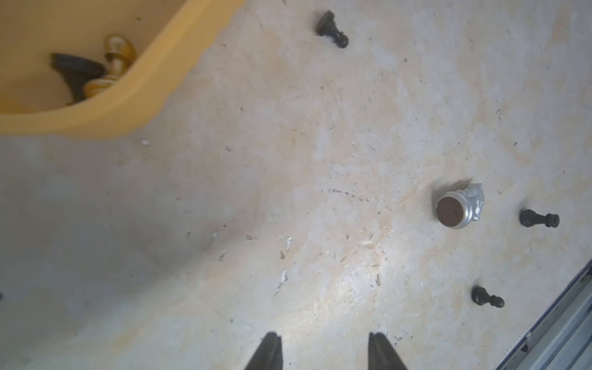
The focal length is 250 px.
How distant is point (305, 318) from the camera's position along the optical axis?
0.176m

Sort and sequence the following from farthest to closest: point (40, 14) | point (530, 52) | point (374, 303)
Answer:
point (530, 52)
point (374, 303)
point (40, 14)

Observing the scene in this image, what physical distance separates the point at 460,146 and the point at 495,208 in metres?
0.069

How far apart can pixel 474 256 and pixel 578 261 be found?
169 mm

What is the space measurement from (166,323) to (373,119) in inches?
7.46

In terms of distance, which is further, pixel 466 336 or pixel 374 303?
pixel 466 336

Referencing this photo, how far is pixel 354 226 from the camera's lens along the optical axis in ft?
0.621

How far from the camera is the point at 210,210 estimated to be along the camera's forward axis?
0.163 meters

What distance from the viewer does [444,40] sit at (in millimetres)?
220

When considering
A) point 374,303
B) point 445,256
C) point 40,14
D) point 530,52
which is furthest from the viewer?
point 530,52

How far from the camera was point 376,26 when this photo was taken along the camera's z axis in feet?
0.658

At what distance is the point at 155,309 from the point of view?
15.3cm

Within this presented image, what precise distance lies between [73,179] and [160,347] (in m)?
0.100

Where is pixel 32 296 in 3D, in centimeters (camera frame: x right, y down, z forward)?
(-13.3, 5.3, 13.9)

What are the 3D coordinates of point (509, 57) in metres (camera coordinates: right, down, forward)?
(0.215, -0.120, 0.242)

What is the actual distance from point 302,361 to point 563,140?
1.142 feet

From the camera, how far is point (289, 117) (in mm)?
179

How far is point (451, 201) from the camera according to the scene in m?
0.194

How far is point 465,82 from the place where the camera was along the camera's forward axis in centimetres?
22.5

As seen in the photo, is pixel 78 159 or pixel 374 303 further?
pixel 374 303

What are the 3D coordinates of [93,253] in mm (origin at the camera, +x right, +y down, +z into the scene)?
(-109, 35, 146)

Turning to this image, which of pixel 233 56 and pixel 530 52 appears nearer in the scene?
pixel 233 56

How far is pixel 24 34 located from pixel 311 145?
15.9cm
